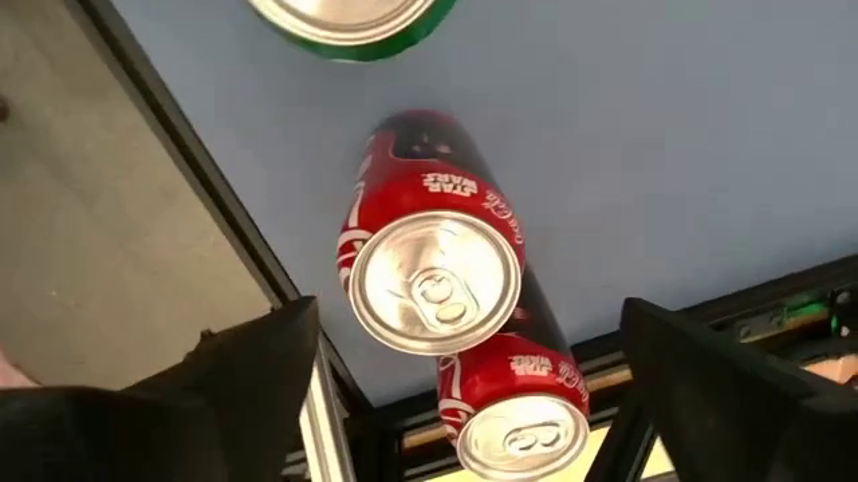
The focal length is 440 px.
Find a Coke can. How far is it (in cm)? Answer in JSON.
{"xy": [514, 396], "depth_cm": 16.0}
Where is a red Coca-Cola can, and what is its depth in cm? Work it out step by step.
Pixel: (431, 245)
Edge pixels: (349, 211), (523, 262)
Apparent size = √((523 − 349)² + (262 − 211)²) = 181 px
True size ≈ 5.7 cm
Distance from the camera = focal length × true size / apparent size = 440 × 5.7 / 181 = 13.9 cm
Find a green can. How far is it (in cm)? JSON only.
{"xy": [353, 31], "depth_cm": 10.1}
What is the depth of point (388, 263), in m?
0.130
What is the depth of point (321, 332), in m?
0.269
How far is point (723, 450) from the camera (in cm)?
7.4
